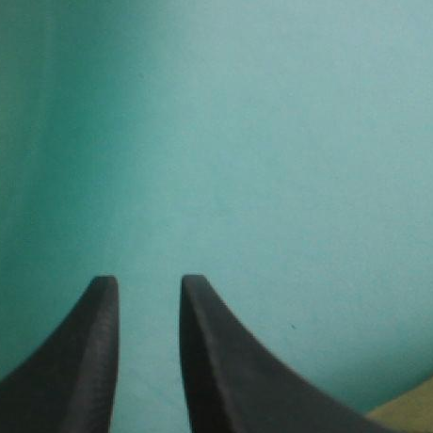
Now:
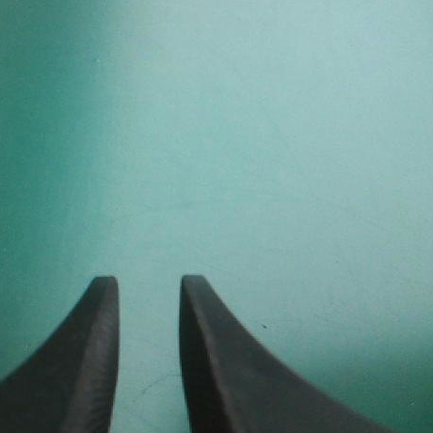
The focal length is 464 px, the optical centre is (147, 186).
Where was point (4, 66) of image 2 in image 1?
[54, 76]
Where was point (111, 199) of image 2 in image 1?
[151, 202]
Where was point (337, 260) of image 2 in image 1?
[367, 265]
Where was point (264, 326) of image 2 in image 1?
[293, 326]
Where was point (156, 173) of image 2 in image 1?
[194, 179]
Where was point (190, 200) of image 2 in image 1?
[225, 205]
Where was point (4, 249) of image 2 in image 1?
[54, 247]
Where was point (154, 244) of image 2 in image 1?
[191, 246]
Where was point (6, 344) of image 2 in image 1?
hidden
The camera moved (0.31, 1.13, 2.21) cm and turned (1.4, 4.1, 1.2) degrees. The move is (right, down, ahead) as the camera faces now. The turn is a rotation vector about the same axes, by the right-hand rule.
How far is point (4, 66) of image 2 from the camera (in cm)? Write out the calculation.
Match in image 1: (54, 76)
Lens distortion: small
With the camera's turn undone = (54, 76) rotated by (-1.4, -4.1, -1.2) degrees = (17, 88)
Disparity in y = 88 - 66 = 22 px
Pixels from centre = 88 - 186 = -98 px
Depth = (focal length * move down - pixels from centre * move ahead) / disparity = (464 * 1.13 - (-98) * 2.21) / 22 = (524.32 - (-216.58)) / 22 = 740.9 / 22 = 33.7 cm
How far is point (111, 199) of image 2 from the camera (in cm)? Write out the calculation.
Match in image 1: (151, 202)
Lens distortion: small
With the camera's turn undone = (151, 202) rotated by (-1.4, -4.1, -1.2) degrees = (118, 214)
Disparity in y = 214 - 199 = 15 px
Pixels from centre = 214 - 186 = 28 px
Depth = (focal length * move down - pixels from centre * move ahead) / disparity = (464 * 1.13 - 28 * 2.21) / 15 = (524.32 - 61.88) / 15 = 462.44 / 15 = 30.8 cm
